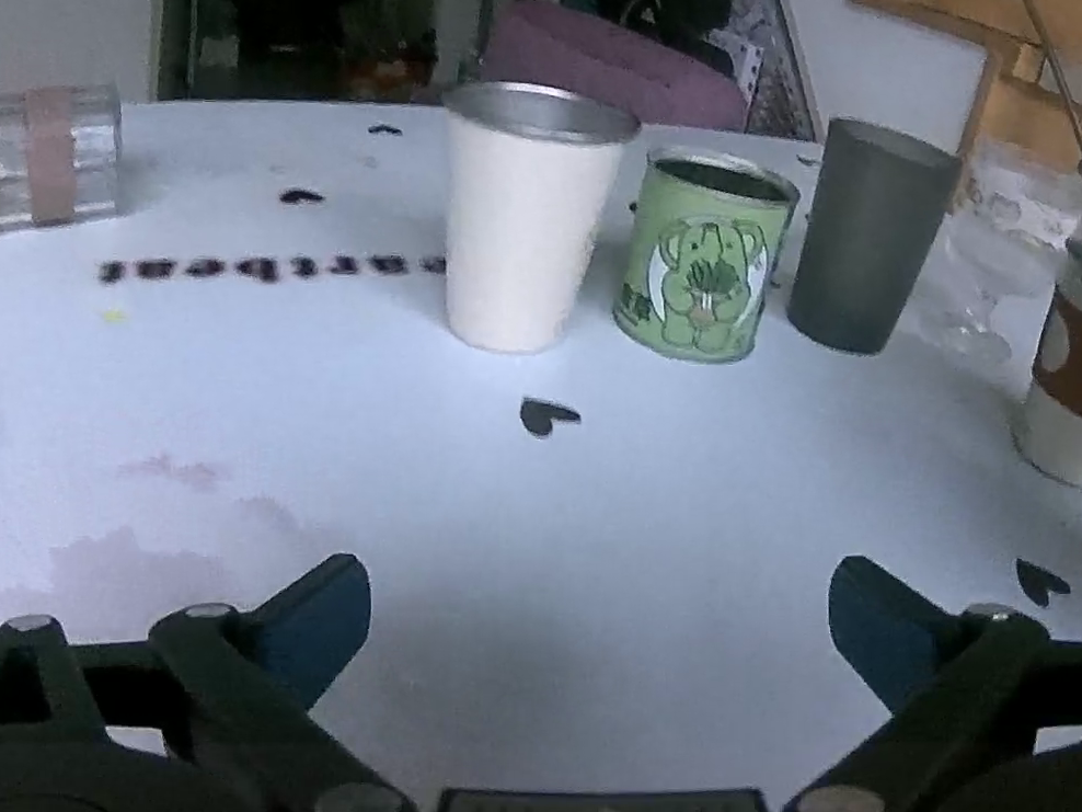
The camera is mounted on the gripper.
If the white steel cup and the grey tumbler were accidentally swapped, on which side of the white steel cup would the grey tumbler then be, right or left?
Left
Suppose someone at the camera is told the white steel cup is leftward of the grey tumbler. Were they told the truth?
Yes
